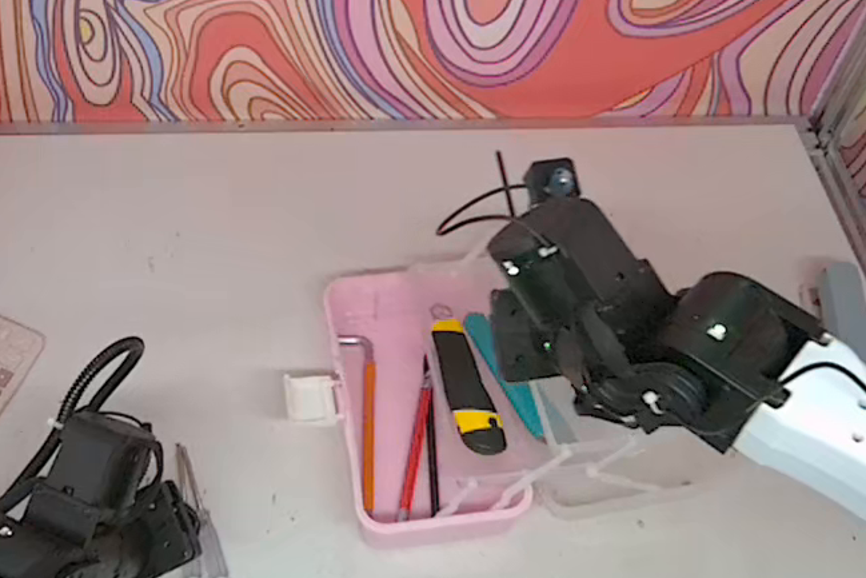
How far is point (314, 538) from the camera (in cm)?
89.7
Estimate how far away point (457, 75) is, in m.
1.238
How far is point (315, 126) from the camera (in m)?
1.279
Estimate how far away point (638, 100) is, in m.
1.265
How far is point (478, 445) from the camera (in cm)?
86.4
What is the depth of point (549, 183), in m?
0.660
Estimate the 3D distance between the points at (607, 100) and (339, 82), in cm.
34.8
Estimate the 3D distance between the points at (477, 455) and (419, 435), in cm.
9.3
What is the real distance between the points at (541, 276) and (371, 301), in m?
0.480
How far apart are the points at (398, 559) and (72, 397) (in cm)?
37.0
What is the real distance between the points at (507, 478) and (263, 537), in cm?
23.4
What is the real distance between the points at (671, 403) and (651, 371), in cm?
2.0
